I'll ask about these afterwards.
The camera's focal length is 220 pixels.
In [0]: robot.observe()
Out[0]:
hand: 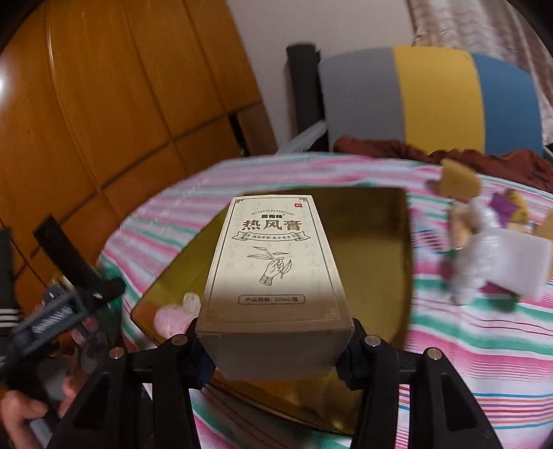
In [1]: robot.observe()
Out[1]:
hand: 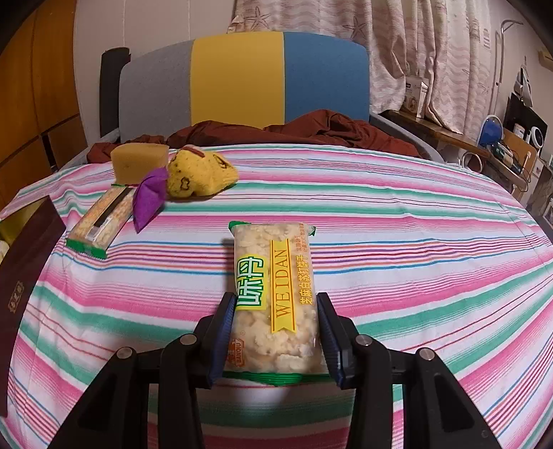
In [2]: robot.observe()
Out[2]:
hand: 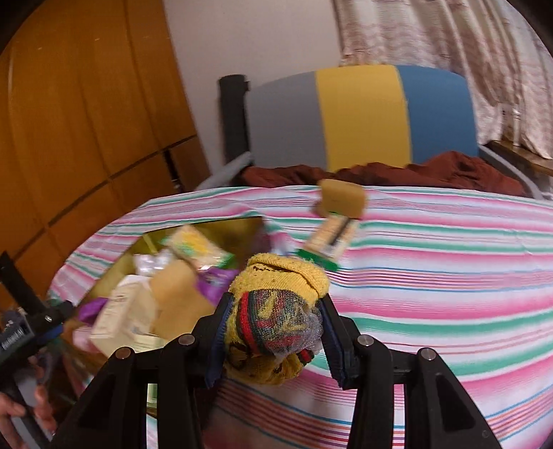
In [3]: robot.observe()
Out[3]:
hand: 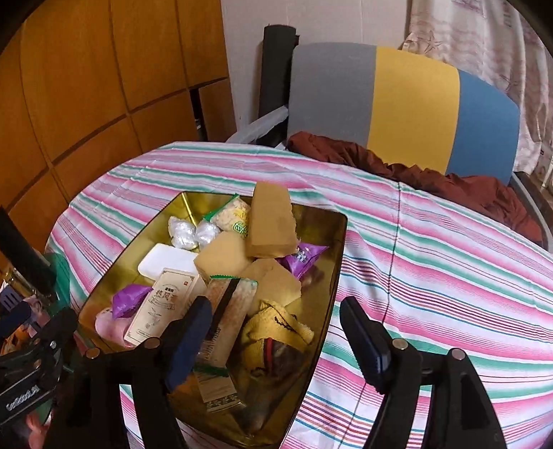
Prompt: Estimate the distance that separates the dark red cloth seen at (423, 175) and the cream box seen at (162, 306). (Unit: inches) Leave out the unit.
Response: 20.5

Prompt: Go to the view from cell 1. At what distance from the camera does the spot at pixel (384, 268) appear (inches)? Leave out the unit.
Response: 6.4

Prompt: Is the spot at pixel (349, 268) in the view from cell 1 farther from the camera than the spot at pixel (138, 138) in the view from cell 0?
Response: No.

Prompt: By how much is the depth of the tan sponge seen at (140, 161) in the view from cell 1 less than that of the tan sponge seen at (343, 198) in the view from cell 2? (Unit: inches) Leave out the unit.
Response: 3.8

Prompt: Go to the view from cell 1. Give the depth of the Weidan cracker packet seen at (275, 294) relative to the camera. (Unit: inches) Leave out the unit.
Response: 4.2

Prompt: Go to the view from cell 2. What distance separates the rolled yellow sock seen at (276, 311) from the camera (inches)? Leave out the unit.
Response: 3.4

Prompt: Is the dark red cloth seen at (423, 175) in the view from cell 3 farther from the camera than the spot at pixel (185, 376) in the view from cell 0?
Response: Yes.

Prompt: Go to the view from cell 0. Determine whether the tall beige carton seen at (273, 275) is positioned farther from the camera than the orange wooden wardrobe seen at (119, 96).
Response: No.

